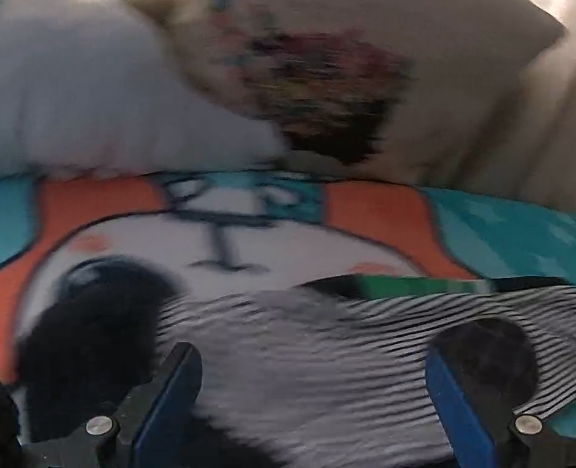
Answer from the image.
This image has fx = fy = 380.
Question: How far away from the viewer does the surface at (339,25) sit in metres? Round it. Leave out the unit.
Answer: 0.27

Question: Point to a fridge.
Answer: not in this picture

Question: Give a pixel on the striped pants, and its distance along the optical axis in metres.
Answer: (347,363), 0.23 m

